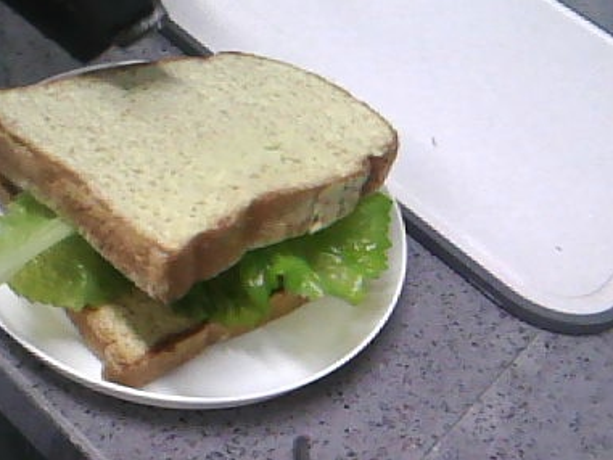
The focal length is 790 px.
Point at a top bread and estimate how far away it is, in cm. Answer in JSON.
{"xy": [185, 163], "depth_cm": 26.9}
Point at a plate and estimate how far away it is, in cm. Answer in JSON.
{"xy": [285, 356], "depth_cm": 31.0}
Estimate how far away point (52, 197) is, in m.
0.260
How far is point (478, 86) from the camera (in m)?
0.443
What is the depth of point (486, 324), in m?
0.347
